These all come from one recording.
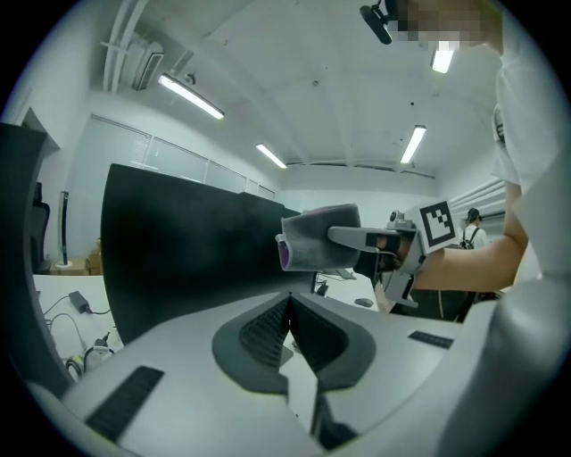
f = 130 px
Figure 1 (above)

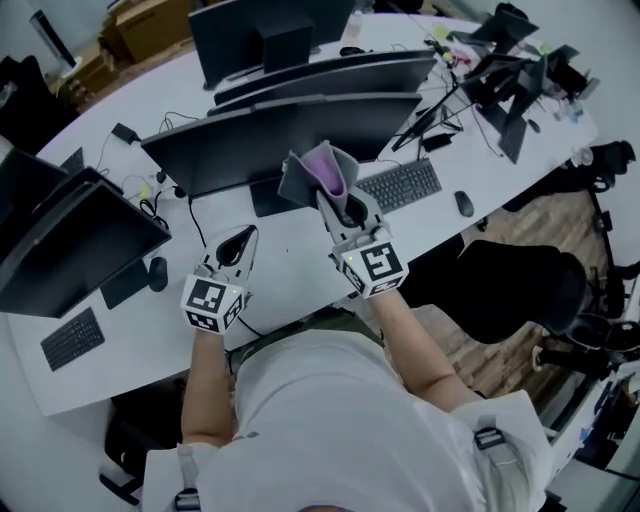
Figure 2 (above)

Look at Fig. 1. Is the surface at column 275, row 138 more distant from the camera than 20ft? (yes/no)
no

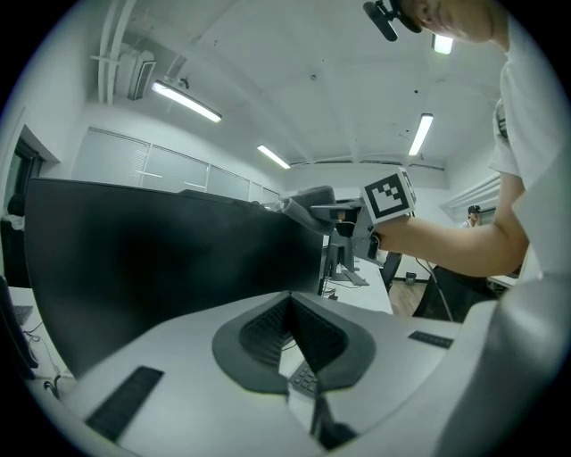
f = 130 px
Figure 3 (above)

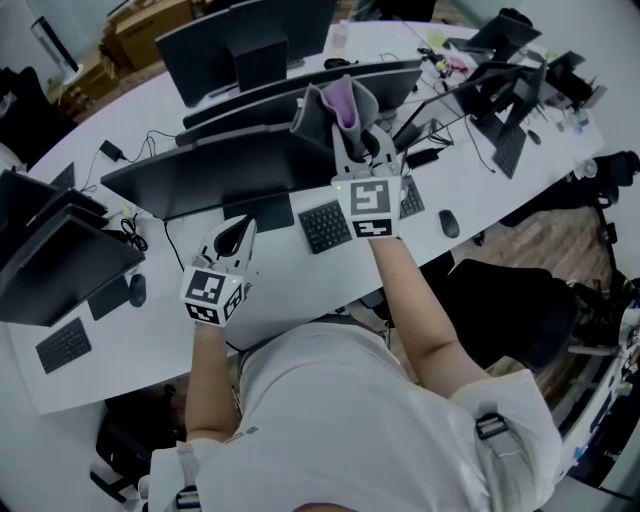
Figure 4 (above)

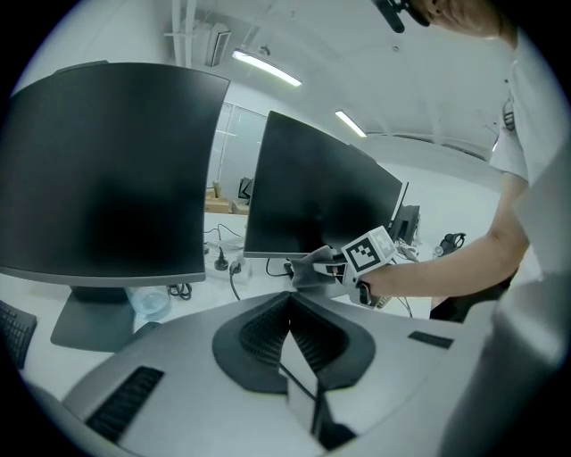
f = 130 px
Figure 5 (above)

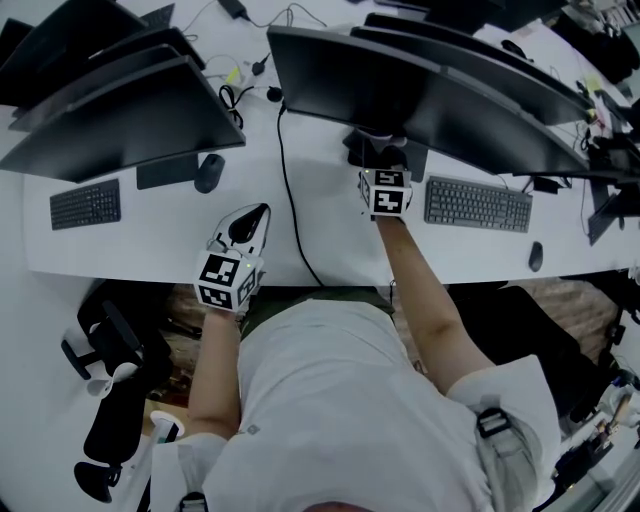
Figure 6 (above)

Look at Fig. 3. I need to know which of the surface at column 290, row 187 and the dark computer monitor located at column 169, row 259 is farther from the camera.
the surface at column 290, row 187

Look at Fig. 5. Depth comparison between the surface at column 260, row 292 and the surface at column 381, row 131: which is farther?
the surface at column 381, row 131

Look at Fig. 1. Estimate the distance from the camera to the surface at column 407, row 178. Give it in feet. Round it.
10ft

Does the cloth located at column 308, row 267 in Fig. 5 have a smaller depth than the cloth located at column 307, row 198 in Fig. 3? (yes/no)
no

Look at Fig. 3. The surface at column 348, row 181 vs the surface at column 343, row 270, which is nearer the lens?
the surface at column 343, row 270

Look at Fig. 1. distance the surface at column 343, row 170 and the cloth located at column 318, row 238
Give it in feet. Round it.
15ft

